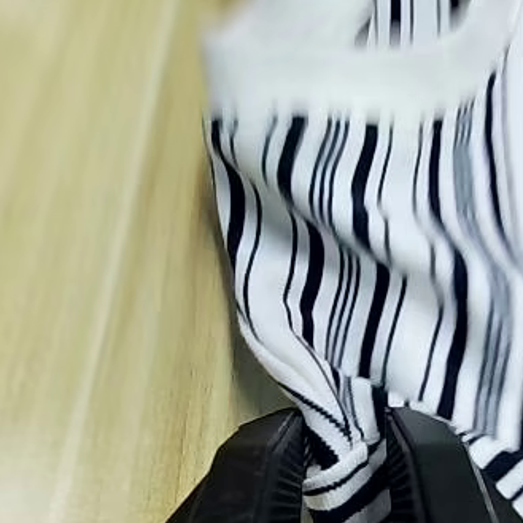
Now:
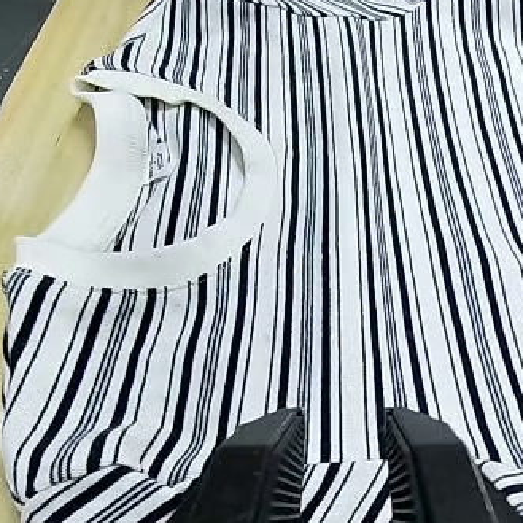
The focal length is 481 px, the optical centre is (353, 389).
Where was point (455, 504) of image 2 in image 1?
on the gripper
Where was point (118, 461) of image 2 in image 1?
moved
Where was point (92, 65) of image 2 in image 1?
out of view
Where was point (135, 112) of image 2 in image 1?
out of view
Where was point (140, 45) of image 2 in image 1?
out of view
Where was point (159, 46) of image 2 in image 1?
out of view
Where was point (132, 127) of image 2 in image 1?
out of view
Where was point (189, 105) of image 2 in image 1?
out of view
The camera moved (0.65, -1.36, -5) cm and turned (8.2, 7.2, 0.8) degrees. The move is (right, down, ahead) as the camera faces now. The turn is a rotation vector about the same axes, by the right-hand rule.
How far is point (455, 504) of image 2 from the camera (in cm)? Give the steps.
In image 1: it moves with the camera, so can't triangulate
Depth by eye ≈ 6.3 cm
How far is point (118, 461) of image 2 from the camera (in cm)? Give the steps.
In image 1: it moved, so can't triangulate
Depth by eye ≈ 15.0 cm
